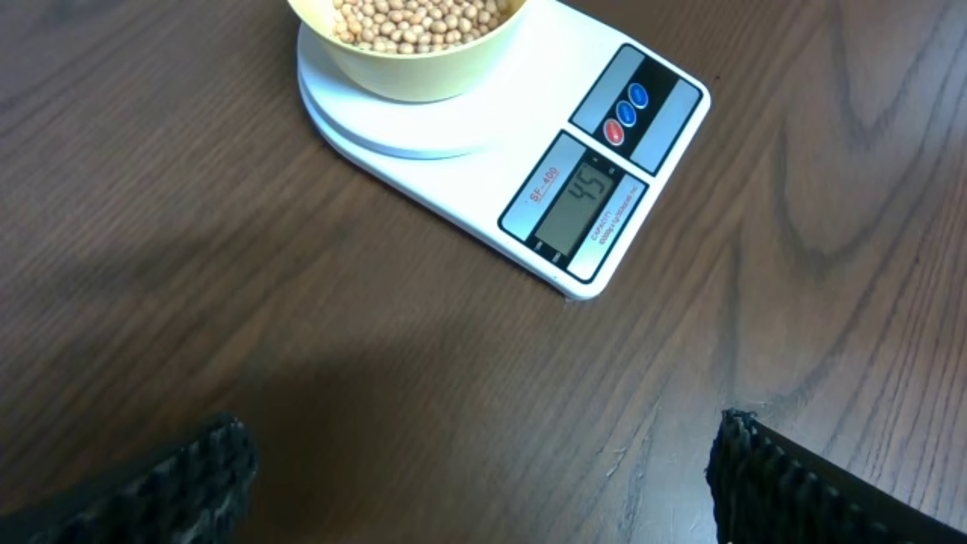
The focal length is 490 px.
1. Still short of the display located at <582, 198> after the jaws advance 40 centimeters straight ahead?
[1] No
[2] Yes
1
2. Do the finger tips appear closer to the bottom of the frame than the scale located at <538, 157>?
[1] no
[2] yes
2
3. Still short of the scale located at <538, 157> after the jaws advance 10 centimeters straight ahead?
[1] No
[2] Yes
2
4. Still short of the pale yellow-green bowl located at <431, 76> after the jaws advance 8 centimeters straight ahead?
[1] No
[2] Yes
2
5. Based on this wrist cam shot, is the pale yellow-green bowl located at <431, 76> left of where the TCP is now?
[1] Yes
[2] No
1
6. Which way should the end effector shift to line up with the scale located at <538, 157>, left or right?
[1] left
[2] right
2
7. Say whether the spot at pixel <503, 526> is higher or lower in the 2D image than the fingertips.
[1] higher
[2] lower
2
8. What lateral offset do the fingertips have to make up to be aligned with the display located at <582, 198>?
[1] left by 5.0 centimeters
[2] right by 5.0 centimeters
2
